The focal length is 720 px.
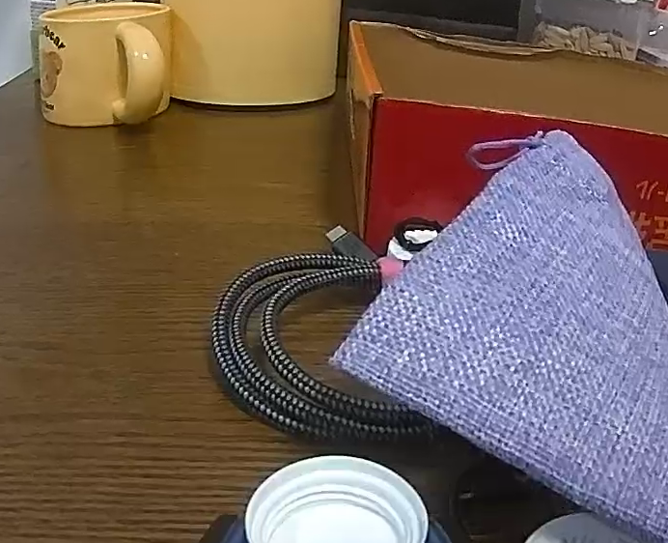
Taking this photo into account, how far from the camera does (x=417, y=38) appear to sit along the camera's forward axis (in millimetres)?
485

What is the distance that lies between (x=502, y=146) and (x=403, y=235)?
56 millimetres

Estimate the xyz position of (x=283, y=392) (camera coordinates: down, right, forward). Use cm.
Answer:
(3.5, -1.5, 20.8)

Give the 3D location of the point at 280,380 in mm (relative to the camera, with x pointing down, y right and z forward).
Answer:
(34, -17, 224)

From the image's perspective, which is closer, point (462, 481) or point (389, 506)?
point (389, 506)

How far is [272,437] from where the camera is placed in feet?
0.68

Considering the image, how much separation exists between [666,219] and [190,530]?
24.8 centimetres

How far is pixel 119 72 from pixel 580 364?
38.4 centimetres

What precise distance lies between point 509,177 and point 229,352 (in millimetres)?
102

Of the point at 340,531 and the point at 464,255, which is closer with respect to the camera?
the point at 340,531

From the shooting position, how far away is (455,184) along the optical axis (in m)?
0.30

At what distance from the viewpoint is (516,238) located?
19.3cm

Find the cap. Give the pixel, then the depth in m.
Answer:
[336, 541], 0.136 m

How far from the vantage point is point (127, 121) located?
44.8 cm

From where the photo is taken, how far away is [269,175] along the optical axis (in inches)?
15.76

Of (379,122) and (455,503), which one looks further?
(379,122)

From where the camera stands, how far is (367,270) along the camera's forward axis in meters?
0.27

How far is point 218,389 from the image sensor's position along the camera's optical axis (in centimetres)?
22.6
